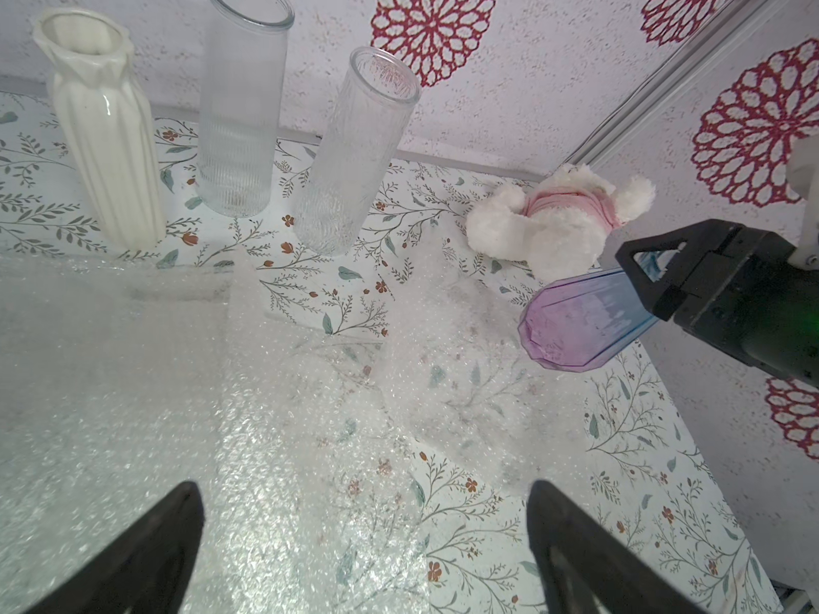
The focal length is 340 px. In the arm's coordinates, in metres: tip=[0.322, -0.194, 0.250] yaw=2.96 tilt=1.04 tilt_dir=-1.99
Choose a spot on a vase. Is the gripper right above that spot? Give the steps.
Vase: pixel (102, 105)
Spot straight below the gripper: (263, 510)
Gap right in the image ~ -0.148 m
Gap up in the image ~ 0.209 m
Image right, in the arm's axes = (cos(yaw), sin(yaw)) = (cos(2.96), sin(2.96)) = (-0.984, 0.181)
Image up, in the arm's axes = (-sin(yaw), cos(yaw)) = (-0.181, -0.984)
Move = gap right * image right + gap up * image up = -0.148 * (-0.984, 0.181) + 0.209 * (-0.181, -0.984) = (0.108, -0.232) m
Goal = tip + move = (0.322, -0.194) + (0.108, -0.232) = (0.430, -0.426) m
Length of the move = sqrt(0.108**2 + (-0.232)**2) = 0.256 m
Lined up (within 0.02 m)? 0.256 >= 0.02, so no
